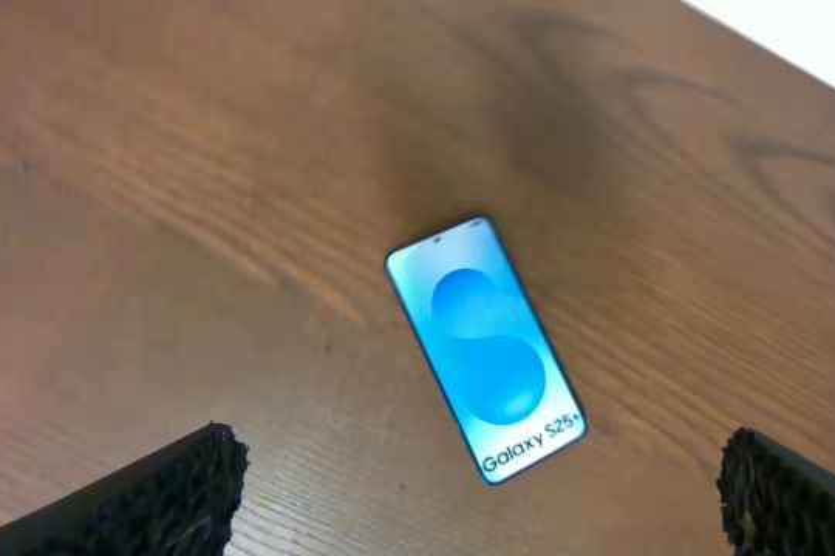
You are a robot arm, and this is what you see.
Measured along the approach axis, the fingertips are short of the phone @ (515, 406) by 18 centimeters.
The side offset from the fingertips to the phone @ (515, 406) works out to 2 centimeters right.
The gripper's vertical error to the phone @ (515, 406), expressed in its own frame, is 14 centimeters down.
